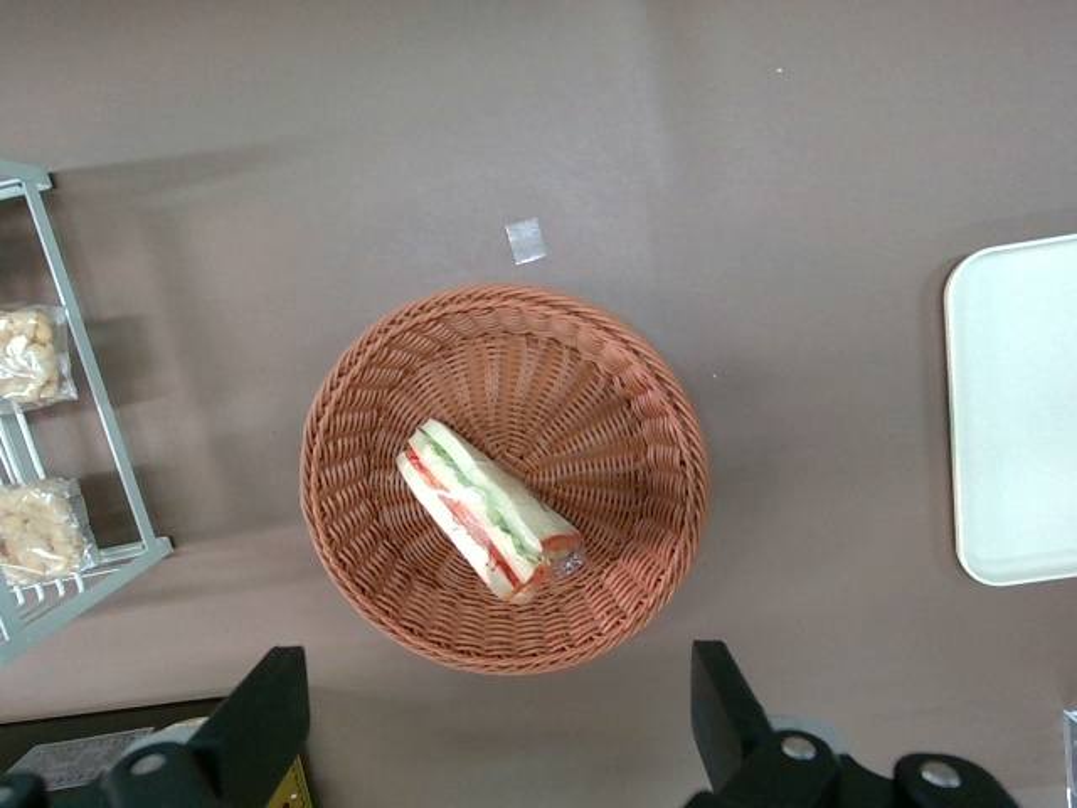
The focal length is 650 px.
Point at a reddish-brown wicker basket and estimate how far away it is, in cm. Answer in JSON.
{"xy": [638, 388], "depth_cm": 47.3}
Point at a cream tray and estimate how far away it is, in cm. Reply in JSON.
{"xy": [1017, 423], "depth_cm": 49.8}
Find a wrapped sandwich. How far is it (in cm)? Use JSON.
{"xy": [488, 514], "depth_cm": 43.1}
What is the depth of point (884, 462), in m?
0.512
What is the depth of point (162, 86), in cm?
48.4
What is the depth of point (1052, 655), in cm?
53.6
